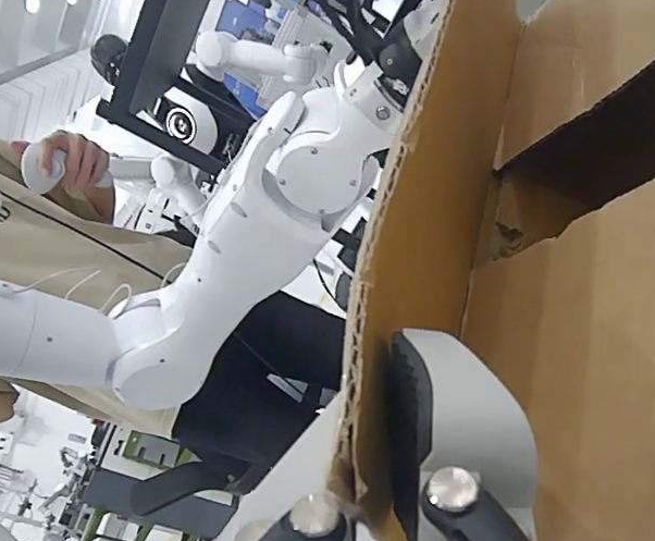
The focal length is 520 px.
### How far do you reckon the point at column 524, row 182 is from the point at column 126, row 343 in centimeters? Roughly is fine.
The straight-line distance between the point at column 524, row 182 and the point at column 126, row 343 is 46 centimetres.

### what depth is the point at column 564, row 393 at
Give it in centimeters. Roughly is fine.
Along the camera's viewing axis, the point at column 564, row 393 is 13 centimetres out.

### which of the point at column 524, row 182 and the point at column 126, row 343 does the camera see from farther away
In this photo, of the point at column 524, row 182 and the point at column 126, row 343, the more distant one is the point at column 126, row 343.

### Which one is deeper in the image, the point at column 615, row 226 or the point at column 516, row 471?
Of the point at column 516, row 471 and the point at column 615, row 226, the more remote from the camera is the point at column 615, row 226.

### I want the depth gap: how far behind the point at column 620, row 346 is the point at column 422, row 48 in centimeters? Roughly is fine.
The front-to-back separation from the point at column 620, row 346 back to the point at column 422, row 48 is 28 centimetres.

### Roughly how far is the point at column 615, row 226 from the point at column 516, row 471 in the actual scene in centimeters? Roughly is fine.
From the point at column 615, row 226 to the point at column 516, row 471 it is 9 centimetres.

